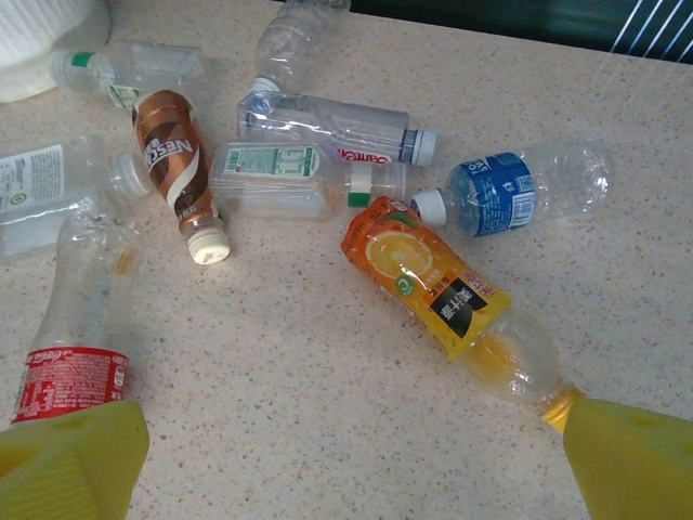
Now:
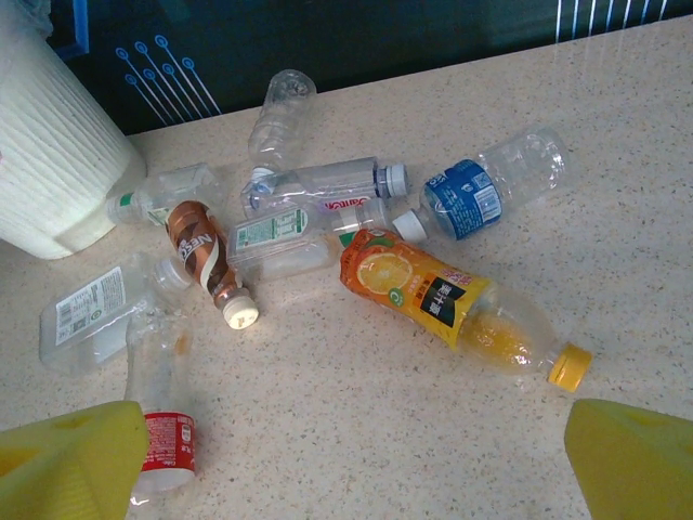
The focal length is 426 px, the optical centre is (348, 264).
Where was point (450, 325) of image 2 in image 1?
[461, 335]
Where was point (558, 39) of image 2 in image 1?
[614, 49]
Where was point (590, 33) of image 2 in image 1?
[646, 54]
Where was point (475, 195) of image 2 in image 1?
[514, 197]
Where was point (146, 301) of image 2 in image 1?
[92, 201]
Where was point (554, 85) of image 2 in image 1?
[601, 98]
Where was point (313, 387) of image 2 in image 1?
[279, 354]
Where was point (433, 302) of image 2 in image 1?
[448, 305]
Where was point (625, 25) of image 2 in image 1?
[680, 59]
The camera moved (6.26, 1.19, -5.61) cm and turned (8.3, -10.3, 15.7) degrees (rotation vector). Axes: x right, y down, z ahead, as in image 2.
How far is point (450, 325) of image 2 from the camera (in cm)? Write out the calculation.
Match in image 1: (461, 335)
Lens distortion: small
Corrected for the turn = (461, 335) rotated by (-8.3, 10.3, -15.7) degrees = (578, 359)
Parallax in x = 578 - 450 = 128 px
Pixels from centre = 578 - 348 = 230 px
Depth = (focal length * move right - pixels from centre * move ahead) / parallax = (426 * 6.26 - 230 * (-5.61)) / 128 = (2666.76 - (-1290.3)) / 128 = 3957.06 / 128 = 30.9 cm
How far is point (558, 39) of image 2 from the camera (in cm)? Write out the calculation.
Match in image 1: (614, 49)
Lens distortion: small
Corrected for the turn = (614, 49) rotated by (-8.3, 10.3, -15.7) degrees = (640, 25)
Parallax in x = 640 - 558 = 82 px
Pixels from centre = 640 - 348 = 292 px
Depth = (focal length * move right - pixels from centre * move ahead) / parallax = (426 * 6.26 - 292 * (-5.61)) / 82 = (2666.76 - (-1638.12)) / 82 = 4304.88 / 82 = 52.5 cm
